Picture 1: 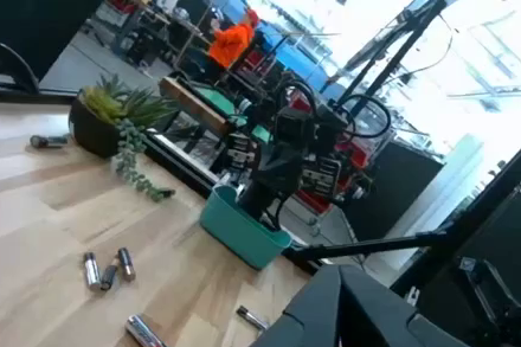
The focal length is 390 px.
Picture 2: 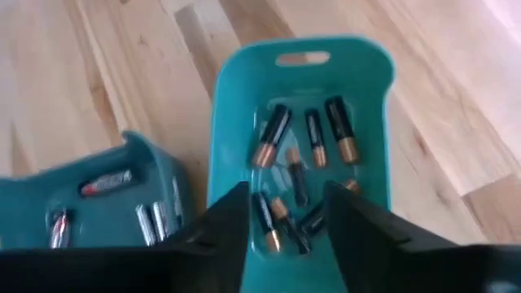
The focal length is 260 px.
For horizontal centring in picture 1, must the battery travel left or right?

right

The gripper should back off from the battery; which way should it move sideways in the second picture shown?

right

